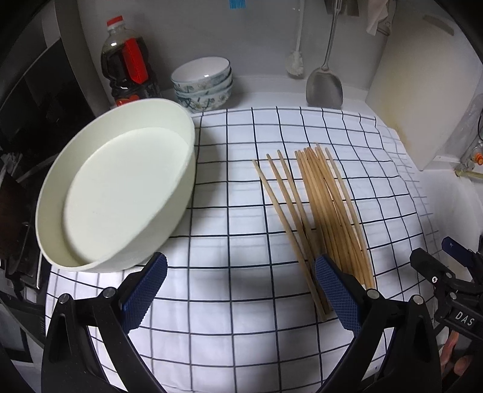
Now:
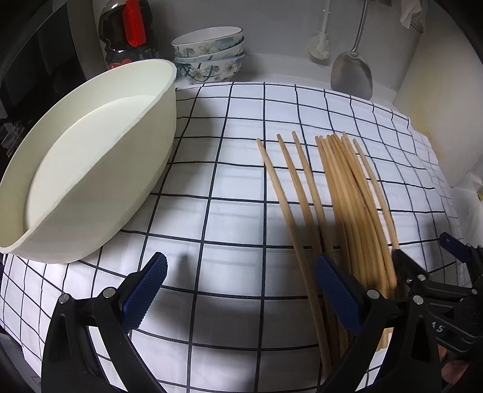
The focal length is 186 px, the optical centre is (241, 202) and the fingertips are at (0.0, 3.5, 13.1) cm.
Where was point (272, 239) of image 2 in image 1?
[272, 228]
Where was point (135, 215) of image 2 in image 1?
[179, 225]
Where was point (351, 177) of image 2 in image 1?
[322, 179]
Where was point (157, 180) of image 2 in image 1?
[189, 199]
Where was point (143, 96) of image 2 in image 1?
[155, 128]
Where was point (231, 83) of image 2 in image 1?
[225, 111]
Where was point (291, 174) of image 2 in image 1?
[279, 184]
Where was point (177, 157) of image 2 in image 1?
[197, 179]
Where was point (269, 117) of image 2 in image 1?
[259, 139]
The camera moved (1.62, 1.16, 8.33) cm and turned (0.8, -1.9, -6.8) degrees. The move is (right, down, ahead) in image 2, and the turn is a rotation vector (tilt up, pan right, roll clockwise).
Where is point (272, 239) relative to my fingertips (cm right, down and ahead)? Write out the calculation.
Same point in image 1: (272, 228)
Lens distortion: small
Without the rotation = (272, 228) rotated by (-0.8, 1.9, 6.8) degrees = (275, 235)
Shift in y = 235 − 239 = -4 px, too small to triangulate
Depth ≈ 14.0 cm
Right of the camera = (x − centre x) × depth ÷ focal length = (272 − 241) × 14.0 ÷ 186 = 2.3 cm
Down from the camera = (y − centre y) × depth ÷ focal length = (239 − 202) × 14.0 ÷ 186 = 2.8 cm
Offset = (right, down, depth) − fingertips = (2.3, 2.8, 14.0) − (0.0, 3.5, 13.1) = (2.3, -0.7, 0.9) cm
Is that point where the fingertips would close? maybe
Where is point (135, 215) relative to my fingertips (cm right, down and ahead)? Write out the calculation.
Same point in image 1: (179, 225)
Lens distortion: too large to triangulate
Depth ≈ 14.6 cm
Right of the camera ≈ -9.5 cm
Down from the camera ≈ 1.2 cm
Offset = (right, down, depth) − fingertips = (-9.5, 1.2, 14.6) − (0.0, 3.5, 13.1) = (-9.5, -2.3, 1.5) cm
Is that point where the fingertips would close? no
